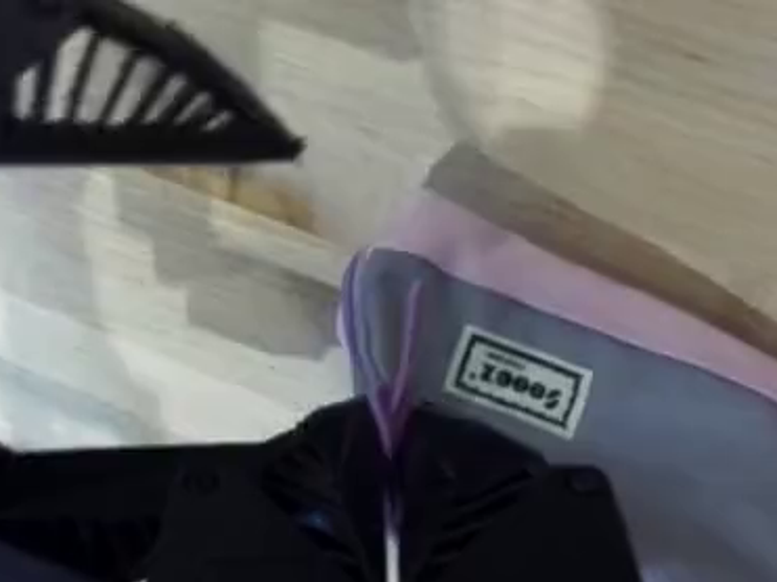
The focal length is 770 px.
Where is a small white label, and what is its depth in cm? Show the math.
Position in the image: (507, 377)
Edge pixels: (455, 357), (584, 406)
Size in pixels = sqrt((584 - 455)^2 + (406 - 357)^2) = 138 px
Physical size: about 4.0 cm
Distance = focal length * physical size / size in pixels = 770 * 4.0 / 138 = 22.3 cm
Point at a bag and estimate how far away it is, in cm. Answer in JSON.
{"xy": [773, 469], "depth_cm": 22.4}
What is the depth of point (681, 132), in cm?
23.8
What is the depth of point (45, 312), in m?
0.375
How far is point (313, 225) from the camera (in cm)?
29.9
